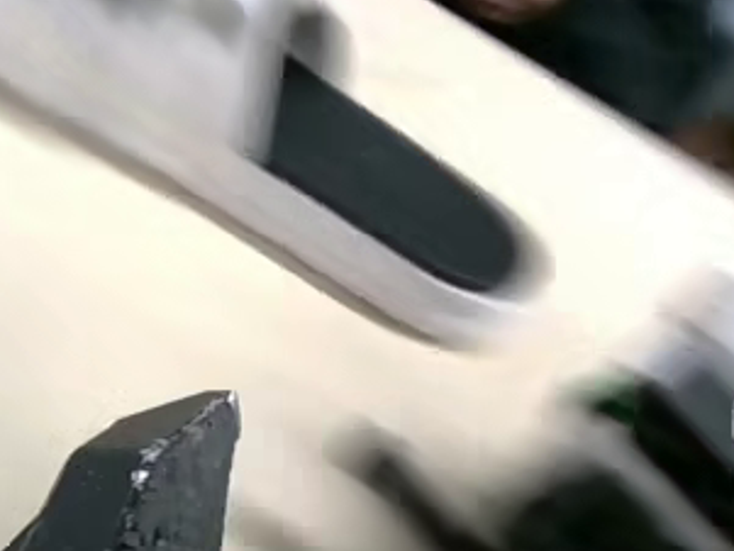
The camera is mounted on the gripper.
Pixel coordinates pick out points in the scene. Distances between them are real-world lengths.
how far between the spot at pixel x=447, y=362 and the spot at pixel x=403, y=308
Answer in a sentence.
The spot at pixel x=447, y=362 and the spot at pixel x=403, y=308 are 0.027 m apart.

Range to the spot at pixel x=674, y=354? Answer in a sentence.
The depth of the spot at pixel x=674, y=354 is 0.176 m.

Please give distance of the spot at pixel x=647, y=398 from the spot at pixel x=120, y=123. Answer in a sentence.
The distance of the spot at pixel x=647, y=398 from the spot at pixel x=120, y=123 is about 0.222 m.

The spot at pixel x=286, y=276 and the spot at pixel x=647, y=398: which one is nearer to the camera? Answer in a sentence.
Weighing the spot at pixel x=286, y=276 against the spot at pixel x=647, y=398 for camera distance, the nearer is the spot at pixel x=647, y=398.

